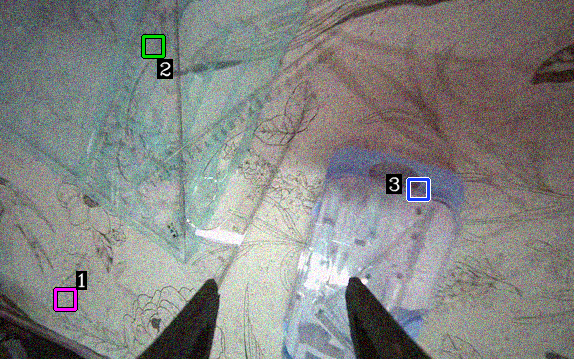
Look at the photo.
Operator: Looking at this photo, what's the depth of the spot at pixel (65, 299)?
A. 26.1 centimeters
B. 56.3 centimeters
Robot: A
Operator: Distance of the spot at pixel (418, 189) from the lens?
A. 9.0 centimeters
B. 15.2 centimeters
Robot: B
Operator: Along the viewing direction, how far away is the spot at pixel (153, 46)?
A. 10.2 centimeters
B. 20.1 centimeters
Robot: B
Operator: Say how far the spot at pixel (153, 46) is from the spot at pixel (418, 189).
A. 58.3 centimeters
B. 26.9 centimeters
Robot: B
